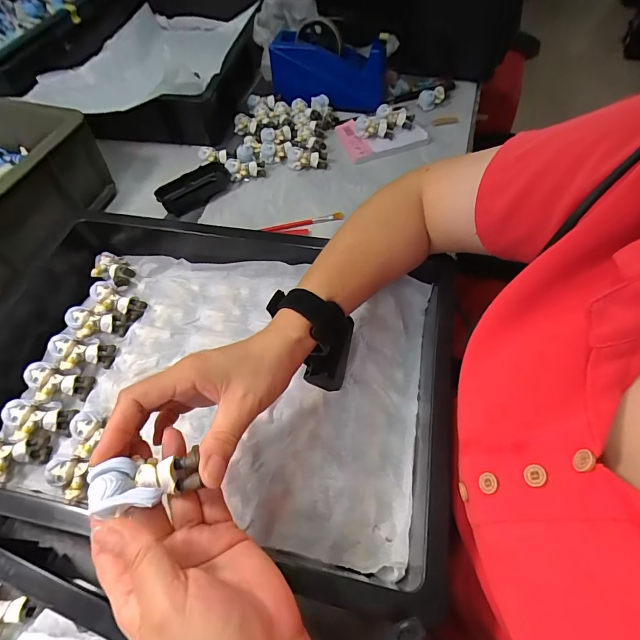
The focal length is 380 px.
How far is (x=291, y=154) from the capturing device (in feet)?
1.913

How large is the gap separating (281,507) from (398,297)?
0.241 meters

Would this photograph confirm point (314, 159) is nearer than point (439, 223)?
No

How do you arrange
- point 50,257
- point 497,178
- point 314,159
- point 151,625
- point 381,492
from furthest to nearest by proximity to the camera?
point 314,159, point 50,257, point 381,492, point 497,178, point 151,625

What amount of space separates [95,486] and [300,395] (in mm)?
203

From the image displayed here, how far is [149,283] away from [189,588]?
375 millimetres

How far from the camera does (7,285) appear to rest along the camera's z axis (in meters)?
0.467

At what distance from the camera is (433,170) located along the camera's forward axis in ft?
1.114

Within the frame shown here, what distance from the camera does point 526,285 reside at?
0.734 feet

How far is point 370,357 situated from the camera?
0.387 meters

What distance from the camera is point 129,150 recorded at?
2.021 ft

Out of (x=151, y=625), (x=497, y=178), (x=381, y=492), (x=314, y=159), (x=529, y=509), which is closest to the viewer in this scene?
(x=151, y=625)

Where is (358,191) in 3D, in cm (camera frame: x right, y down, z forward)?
(6.1, -20.1, 58.5)

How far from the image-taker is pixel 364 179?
58.7cm

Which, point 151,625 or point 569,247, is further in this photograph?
point 569,247

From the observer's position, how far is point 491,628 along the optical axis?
0.270m

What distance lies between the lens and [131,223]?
45.0 cm

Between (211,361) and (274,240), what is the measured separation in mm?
205

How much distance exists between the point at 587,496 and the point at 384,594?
0.463 ft

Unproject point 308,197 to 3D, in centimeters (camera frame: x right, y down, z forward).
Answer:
(-1.8, -19.0, 58.2)

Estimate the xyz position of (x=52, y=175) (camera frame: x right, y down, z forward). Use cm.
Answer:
(-34.6, -18.7, 48.7)

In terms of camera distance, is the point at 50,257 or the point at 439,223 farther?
the point at 50,257

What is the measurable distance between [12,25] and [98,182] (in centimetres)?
49.3
